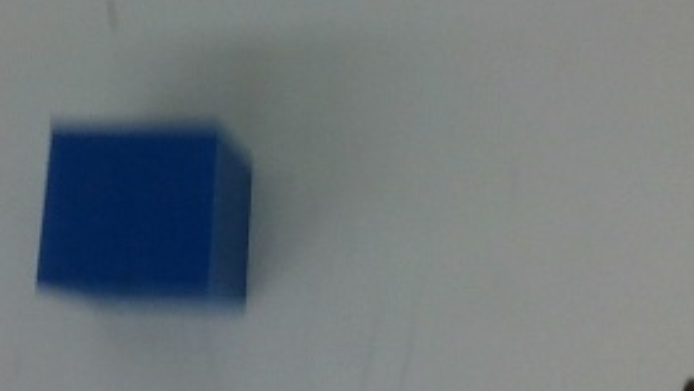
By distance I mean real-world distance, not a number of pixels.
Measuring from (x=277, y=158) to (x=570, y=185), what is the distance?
0.090 m

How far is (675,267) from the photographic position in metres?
0.339

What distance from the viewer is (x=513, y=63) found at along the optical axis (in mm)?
357

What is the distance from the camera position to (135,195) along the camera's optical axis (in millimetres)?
306

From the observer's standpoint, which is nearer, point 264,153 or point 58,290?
point 58,290

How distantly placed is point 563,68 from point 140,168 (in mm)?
136

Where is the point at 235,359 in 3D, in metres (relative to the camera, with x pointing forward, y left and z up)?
(0.345, 0.034, -0.050)

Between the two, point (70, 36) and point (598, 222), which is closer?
point (598, 222)

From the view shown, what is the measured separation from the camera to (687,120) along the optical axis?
34.8 centimetres

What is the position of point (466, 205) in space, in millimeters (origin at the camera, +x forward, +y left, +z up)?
(349, -36, -3)

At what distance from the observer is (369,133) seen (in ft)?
1.169

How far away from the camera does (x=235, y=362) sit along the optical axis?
1.133ft

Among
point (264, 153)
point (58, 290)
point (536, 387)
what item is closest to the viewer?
point (58, 290)

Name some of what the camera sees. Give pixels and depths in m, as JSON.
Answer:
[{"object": "blue cube", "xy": [140, 215], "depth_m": 0.304}]

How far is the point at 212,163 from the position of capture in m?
0.306

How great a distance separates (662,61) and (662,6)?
0.018 metres

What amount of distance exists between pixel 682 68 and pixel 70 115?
0.194 metres

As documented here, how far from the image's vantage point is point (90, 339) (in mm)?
351
